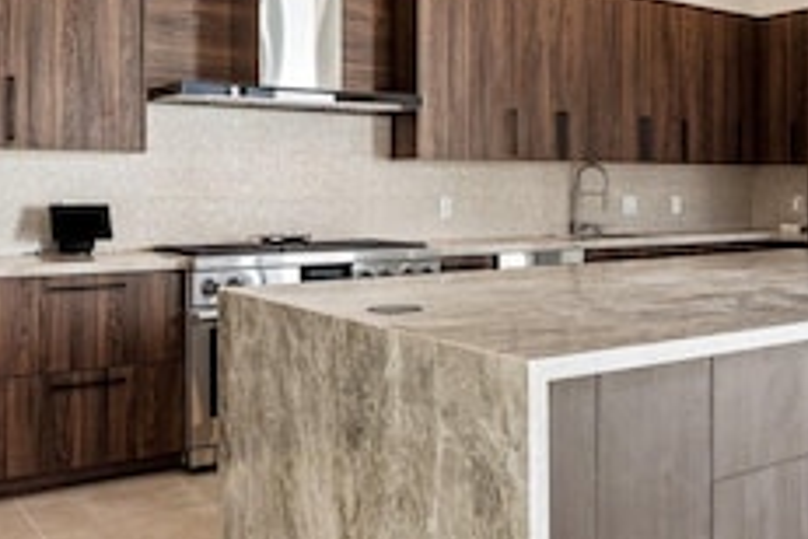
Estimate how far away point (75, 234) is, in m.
4.023
